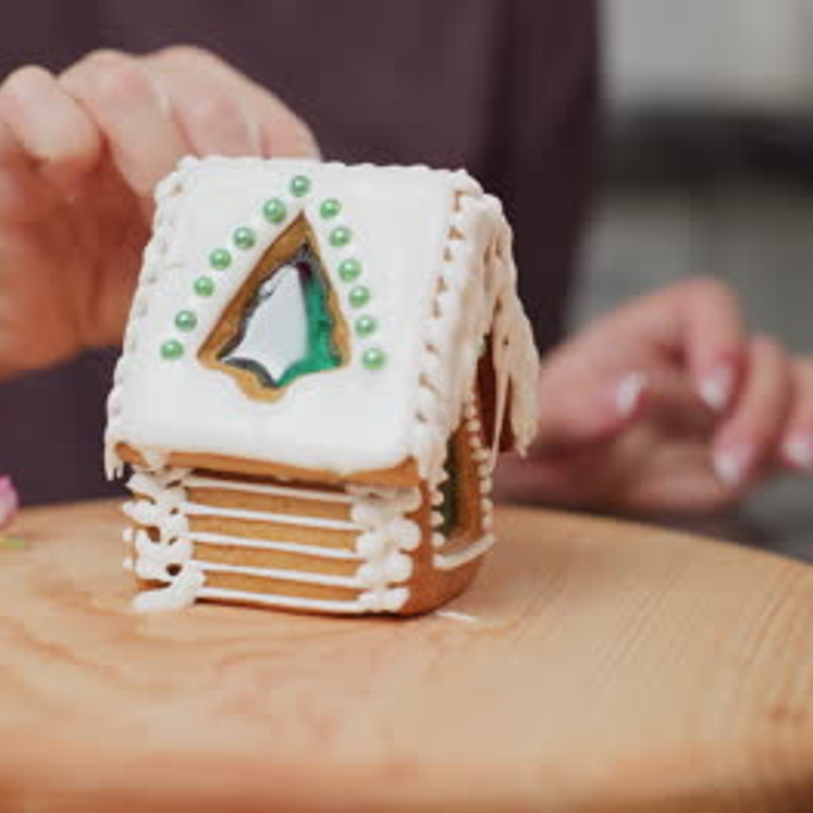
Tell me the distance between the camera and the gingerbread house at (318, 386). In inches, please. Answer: Approximately 33.8 in.
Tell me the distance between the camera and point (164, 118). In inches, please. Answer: Approximately 37.7 in.
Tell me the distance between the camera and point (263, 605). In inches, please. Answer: Approximately 34.8 in.
